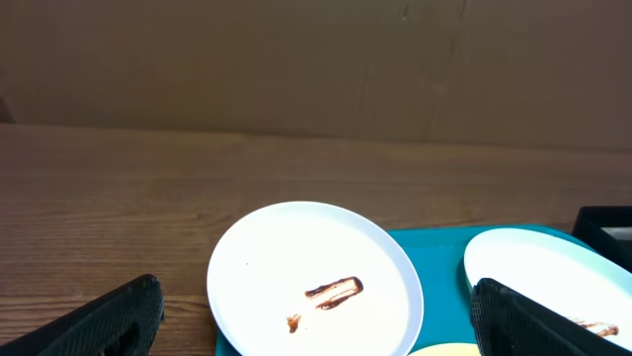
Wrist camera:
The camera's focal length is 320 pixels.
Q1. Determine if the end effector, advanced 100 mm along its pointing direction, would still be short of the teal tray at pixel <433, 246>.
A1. Yes

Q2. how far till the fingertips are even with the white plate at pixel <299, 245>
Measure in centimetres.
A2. 18.7 cm

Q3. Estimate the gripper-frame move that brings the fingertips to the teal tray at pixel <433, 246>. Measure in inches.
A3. 5.1 in to the right; 6.1 in down; 8.7 in forward

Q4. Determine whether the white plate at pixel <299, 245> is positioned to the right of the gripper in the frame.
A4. No

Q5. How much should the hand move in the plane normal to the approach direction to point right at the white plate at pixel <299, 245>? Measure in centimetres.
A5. 1.8 cm to the left; 12.8 cm down

